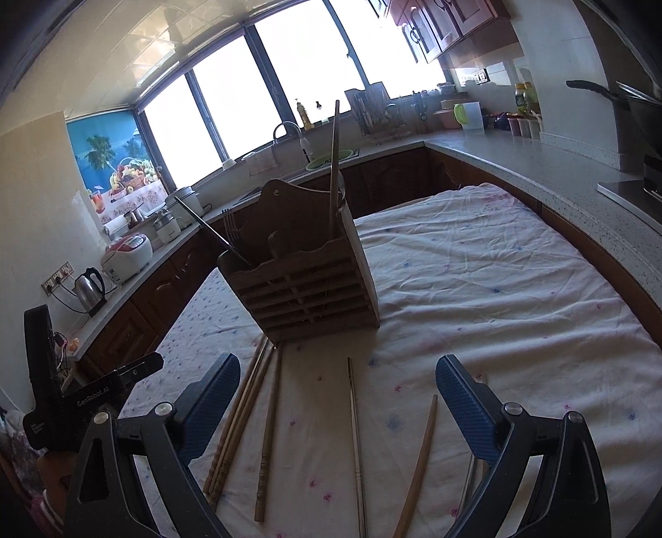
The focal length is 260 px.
Of the grey counter @ (538, 166) and the wooden slatted utensil holder @ (306, 286), the more distant from the viewpoint is the grey counter.
Judging by eye, the spot at pixel (166, 139) is one hundred seventy-two centimetres from the camera.
Of the flowered tablecloth @ (476, 290) and the spot at pixel (367, 439), the one in front from the camera's view is the spot at pixel (367, 439).
The Euclidean distance from the metal chopstick @ (356, 447) to the spot at pixel (143, 279) measures one hundred twenty-six centimetres.
The metal chopstick @ (356, 447) sits eighteen centimetres from the camera.
The vector from the wooden slatted utensil holder @ (306, 286) to the flowered tablecloth @ (476, 290) has a length of twenty centimetres.
Measured point to point, the grey counter @ (538, 166) and the spot at pixel (300, 118) are one hundred sixty-two centimetres apart.
